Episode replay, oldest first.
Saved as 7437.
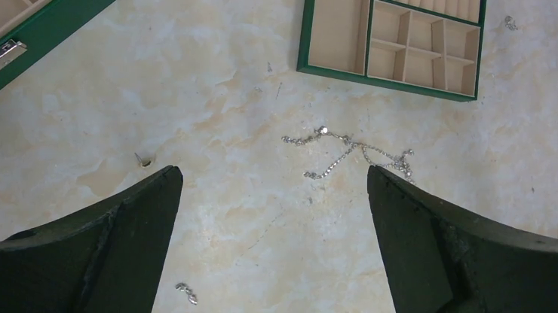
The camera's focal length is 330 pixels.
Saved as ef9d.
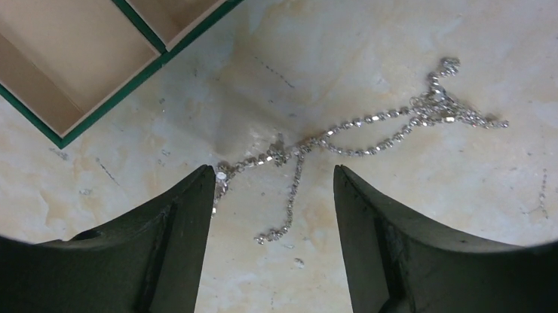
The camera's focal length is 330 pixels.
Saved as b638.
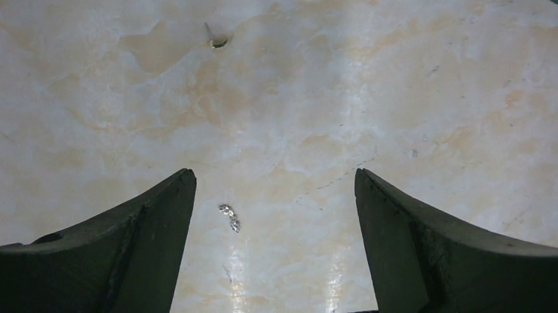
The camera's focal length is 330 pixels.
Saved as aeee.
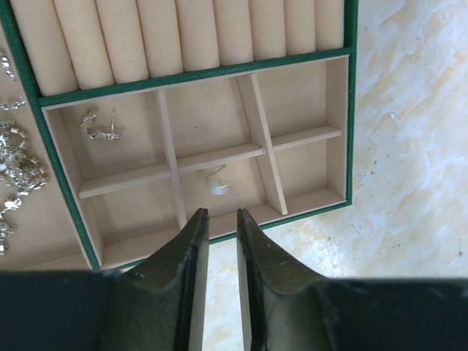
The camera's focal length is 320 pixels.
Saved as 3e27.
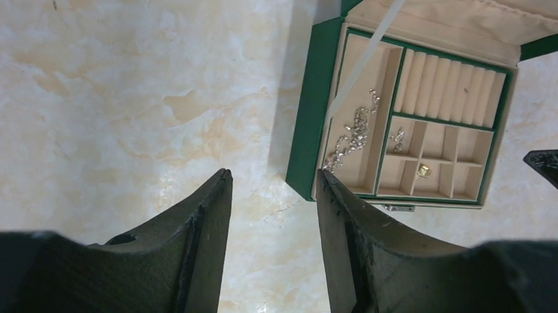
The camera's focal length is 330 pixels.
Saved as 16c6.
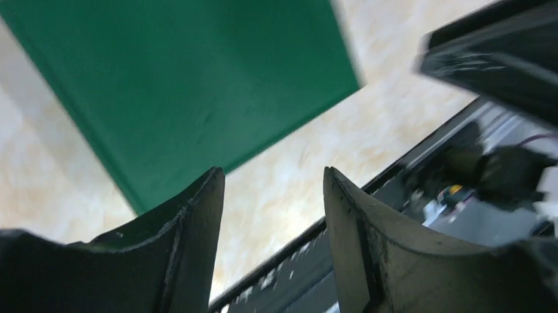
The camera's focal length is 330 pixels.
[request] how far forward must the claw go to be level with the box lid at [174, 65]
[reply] 10 cm
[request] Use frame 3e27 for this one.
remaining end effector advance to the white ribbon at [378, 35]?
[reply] 18 cm
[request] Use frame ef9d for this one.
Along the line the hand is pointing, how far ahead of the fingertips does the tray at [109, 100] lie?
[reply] 1 cm
